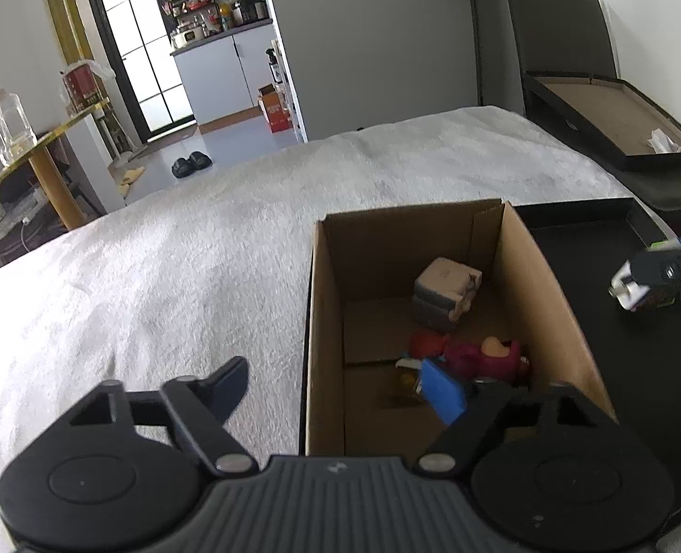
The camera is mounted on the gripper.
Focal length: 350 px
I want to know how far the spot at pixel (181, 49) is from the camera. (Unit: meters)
1.892 m from the camera.
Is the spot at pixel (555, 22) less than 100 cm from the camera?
yes
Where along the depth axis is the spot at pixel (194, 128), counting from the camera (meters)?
Approximately 2.553 m.
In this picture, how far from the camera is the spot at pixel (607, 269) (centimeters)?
The camera is 28.2 cm from the spot at pixel (607, 269).
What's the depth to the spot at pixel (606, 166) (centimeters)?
45.5 cm or so.
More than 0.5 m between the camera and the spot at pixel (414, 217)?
no
